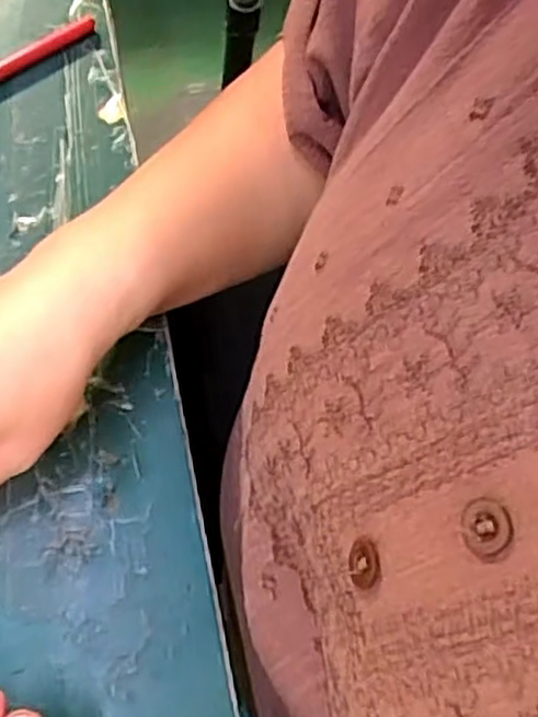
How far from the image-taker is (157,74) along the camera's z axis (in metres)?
1.51

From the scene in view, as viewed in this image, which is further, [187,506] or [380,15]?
[187,506]

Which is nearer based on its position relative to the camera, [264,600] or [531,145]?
[531,145]

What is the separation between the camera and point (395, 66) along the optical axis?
0.25m

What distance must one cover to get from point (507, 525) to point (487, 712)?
0.04 metres

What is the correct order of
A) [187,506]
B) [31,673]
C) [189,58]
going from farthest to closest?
[189,58]
[187,506]
[31,673]

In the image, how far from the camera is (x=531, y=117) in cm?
19.2

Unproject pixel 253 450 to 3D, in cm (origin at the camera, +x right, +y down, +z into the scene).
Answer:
(-0.6, 3.2, 27.4)

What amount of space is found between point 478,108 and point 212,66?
149.3 cm

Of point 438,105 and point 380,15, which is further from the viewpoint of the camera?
point 380,15

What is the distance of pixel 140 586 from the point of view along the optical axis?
0.31m

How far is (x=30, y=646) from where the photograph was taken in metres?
0.30

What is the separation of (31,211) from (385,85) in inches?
7.60

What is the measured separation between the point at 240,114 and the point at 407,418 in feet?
0.63

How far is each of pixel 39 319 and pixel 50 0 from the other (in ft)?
0.86

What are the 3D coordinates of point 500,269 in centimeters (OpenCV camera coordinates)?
(5.9, -2.3, 19.7)

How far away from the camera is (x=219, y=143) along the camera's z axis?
13.25 inches

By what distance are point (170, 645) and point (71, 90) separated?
282mm

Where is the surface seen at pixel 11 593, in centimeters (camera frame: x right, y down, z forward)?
(-10.3, 9.3, 30.2)

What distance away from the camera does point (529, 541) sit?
18.4 centimetres

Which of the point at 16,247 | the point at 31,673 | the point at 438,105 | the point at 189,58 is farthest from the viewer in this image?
the point at 189,58

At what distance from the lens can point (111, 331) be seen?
0.921ft

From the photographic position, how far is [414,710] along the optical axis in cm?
19.4
